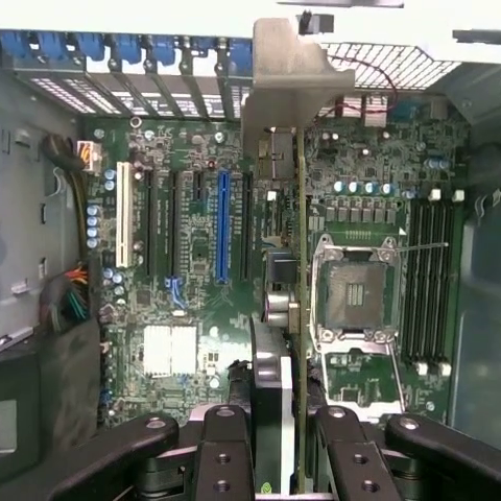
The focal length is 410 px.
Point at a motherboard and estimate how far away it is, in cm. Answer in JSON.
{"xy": [190, 230], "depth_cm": 34.9}
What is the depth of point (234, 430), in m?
0.097
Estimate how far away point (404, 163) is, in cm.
34.8
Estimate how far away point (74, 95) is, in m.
0.279
